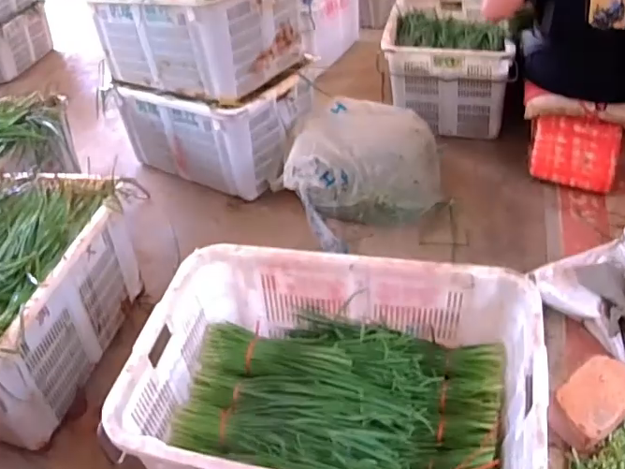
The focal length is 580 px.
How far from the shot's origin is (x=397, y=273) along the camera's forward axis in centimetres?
109.1

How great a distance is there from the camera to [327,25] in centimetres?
246.7

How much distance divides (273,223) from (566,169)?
999mm

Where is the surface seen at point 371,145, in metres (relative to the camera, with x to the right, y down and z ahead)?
(0.176, -0.257, 1.661)

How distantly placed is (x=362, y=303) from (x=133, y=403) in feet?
1.583

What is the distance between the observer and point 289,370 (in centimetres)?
109.3

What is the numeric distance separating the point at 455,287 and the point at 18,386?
0.864m

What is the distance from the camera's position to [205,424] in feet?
3.355

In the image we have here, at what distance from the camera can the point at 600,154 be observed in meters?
1.720

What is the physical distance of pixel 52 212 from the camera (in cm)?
128.6

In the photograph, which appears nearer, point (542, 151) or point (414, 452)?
point (414, 452)

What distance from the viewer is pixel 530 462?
762mm

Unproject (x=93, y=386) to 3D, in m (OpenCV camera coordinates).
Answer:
(-0.524, 0.378, 1.296)

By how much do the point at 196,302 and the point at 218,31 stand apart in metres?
0.788

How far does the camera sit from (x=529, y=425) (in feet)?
2.677

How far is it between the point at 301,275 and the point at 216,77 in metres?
0.743

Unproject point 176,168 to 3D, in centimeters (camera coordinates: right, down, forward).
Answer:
(-47.1, -23.2, 195.2)

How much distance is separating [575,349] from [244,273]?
87.1 cm

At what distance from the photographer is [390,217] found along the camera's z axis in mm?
1737
